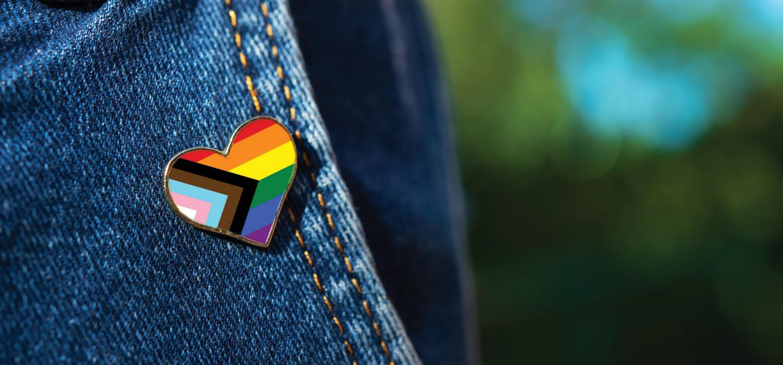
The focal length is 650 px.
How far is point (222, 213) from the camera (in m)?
0.11
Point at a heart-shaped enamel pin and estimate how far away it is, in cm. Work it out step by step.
Location: (236, 182)
Opposite edges: (178, 213), (295, 149)
Size in pixels = √((295 - 178)² + (213 - 149)²) = 133 px
Real size ≈ 2.4 cm
Distance from the camera = focal length × real size / size in pixels = 650 × 2.4 / 133 = 11.7 cm
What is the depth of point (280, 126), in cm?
11.9
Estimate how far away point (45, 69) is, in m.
0.11
